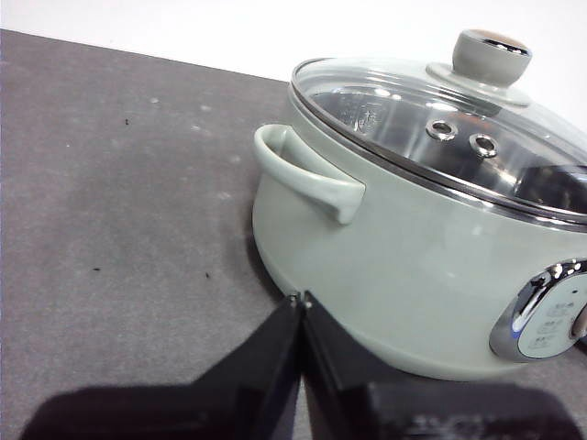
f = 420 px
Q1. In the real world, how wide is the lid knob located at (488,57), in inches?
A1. 1.2

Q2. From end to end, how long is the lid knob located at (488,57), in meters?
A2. 0.044

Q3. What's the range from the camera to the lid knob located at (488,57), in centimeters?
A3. 24.7

